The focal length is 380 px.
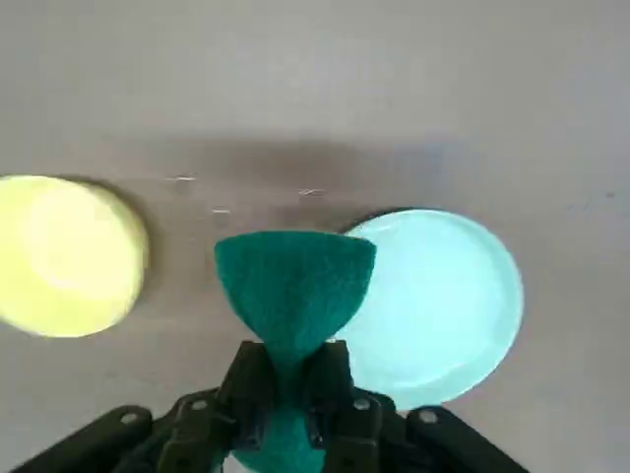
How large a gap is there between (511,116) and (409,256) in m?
0.13

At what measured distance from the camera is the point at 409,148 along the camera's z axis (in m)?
0.29

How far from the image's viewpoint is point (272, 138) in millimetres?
287

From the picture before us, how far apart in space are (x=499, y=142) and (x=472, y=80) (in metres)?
0.05

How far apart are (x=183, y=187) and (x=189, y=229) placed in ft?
0.11

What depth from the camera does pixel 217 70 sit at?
0.27 m

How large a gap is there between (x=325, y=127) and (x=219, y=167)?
86 millimetres

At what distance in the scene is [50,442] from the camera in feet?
1.19

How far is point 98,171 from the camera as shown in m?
0.29

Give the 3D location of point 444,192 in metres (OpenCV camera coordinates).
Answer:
(0.101, -0.038, 0.304)

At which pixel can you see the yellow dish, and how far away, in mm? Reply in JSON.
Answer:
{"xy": [64, 254], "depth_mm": 298}

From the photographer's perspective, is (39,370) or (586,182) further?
(39,370)

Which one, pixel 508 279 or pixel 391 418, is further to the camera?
pixel 508 279

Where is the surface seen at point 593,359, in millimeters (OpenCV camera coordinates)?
(260, 112, 357)

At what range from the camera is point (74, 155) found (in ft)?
0.94

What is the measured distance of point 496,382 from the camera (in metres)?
0.36

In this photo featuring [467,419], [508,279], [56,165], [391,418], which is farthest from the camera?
[467,419]

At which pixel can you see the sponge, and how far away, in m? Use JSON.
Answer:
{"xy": [294, 286], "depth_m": 0.128}

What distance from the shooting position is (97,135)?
0.28 metres
